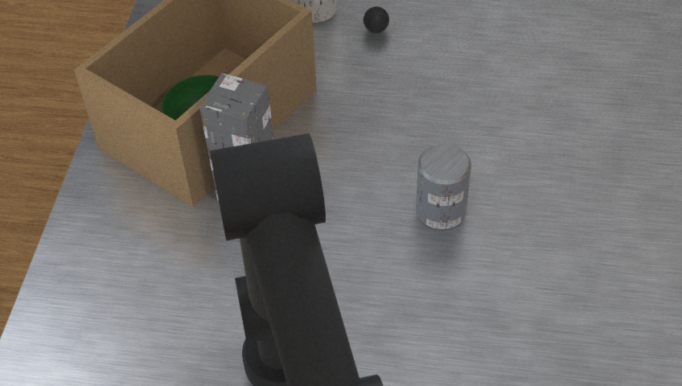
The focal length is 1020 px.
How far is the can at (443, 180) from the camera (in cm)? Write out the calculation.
Physical size ≈ 12.4 cm
Opposite edges: (441, 229), (445, 145)
Size in the image = sqrt((445 - 441)^2 + (229 - 145)^2) = 84 px
Depth = focal length * physical size / size in the image = 1020 * 12.4 / 84 = 150.6 cm
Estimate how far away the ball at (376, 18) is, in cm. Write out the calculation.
Physical size ≈ 4.3 cm
Opposite edges: (376, 6), (376, 32)
Size in the image = 32 - 6 = 26 px
Depth = focal length * physical size / size in the image = 1020 * 4.3 / 26 = 168.7 cm
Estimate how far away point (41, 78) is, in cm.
261.2
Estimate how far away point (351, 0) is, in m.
1.804
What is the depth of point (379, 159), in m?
1.565
